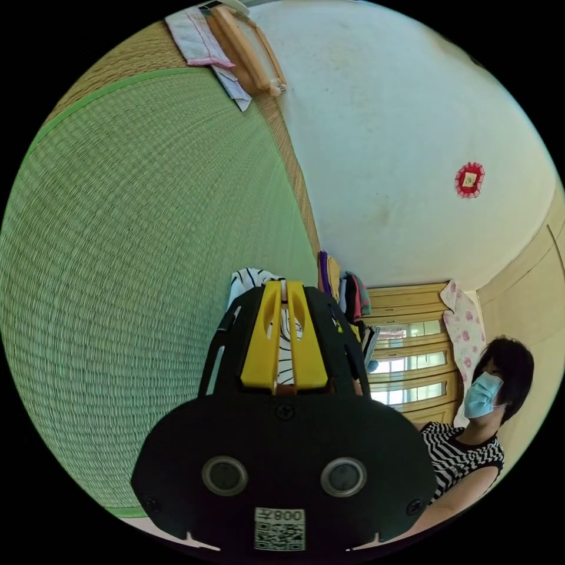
Is the point at <153, 245> nearer to the point the photo was taken from than the point at <378, 255>? Reply YES or NO.

YES

Is the point at <255, 151> nearer to the point the photo was taken from than the point at <325, 148>? Reply YES or NO.

YES

Is the point at <195, 369> nearer to the point the photo was taken from than the point at <385, 268>? Reply YES or NO.

YES

